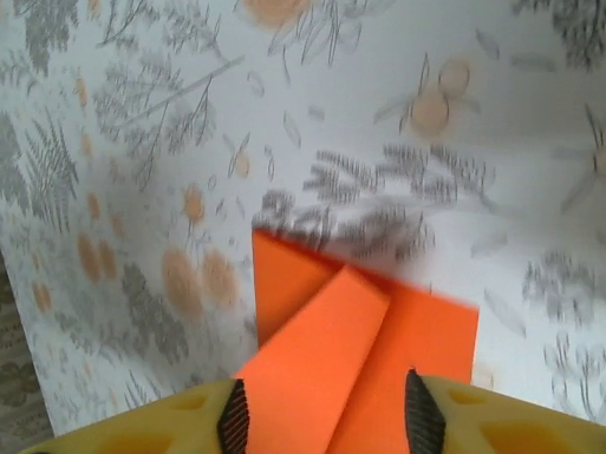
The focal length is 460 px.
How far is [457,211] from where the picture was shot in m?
0.123

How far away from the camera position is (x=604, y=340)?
4.06 inches

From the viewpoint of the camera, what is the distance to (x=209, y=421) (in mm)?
72

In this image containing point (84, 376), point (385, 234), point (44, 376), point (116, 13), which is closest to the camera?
point (385, 234)

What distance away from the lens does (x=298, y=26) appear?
0.150 m

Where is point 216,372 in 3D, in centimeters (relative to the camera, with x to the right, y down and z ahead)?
(-4.6, 7.8, 24.9)

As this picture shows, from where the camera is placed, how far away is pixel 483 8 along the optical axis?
106mm

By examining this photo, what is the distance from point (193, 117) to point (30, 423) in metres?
0.690

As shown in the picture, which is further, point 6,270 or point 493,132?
point 6,270

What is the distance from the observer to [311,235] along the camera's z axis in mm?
169

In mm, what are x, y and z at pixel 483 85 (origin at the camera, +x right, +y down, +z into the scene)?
(44, -35, 110)

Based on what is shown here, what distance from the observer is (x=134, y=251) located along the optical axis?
29.5 centimetres

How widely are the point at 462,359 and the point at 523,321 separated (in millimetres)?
24

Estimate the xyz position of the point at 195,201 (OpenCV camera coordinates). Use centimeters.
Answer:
(-5.2, -1.3, 22.4)

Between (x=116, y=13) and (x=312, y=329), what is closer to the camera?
(x=312, y=329)

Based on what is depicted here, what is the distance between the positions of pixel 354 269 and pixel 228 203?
73 mm

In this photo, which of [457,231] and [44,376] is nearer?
[457,231]

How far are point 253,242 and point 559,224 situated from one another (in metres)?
0.123

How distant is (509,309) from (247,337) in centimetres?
13.1

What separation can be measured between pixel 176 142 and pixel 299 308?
103mm

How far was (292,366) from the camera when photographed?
6.63 inches

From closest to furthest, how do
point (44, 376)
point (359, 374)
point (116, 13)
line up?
point (359, 374) → point (116, 13) → point (44, 376)

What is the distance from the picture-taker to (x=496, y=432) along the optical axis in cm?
7.0
